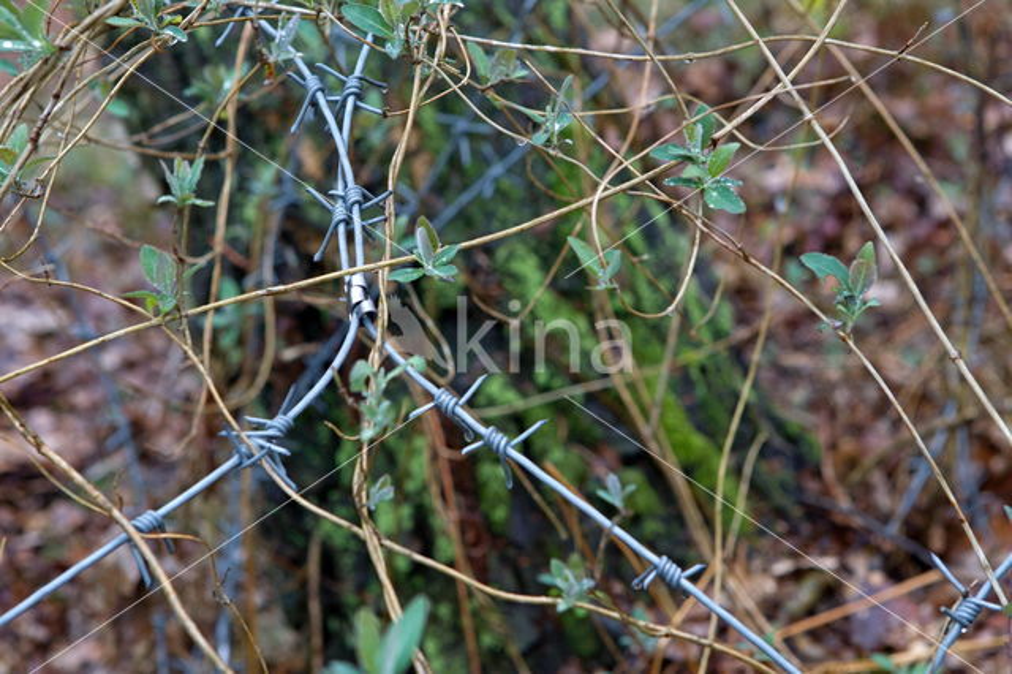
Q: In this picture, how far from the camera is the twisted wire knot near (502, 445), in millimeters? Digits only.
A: 567
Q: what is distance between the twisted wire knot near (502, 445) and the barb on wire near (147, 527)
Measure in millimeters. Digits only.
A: 148
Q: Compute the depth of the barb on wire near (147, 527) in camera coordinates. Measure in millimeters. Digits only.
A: 550
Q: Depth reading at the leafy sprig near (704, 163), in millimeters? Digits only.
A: 602
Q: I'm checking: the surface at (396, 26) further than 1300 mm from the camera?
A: no
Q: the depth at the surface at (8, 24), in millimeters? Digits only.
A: 582
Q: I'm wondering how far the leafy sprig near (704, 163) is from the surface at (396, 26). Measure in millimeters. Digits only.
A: 148
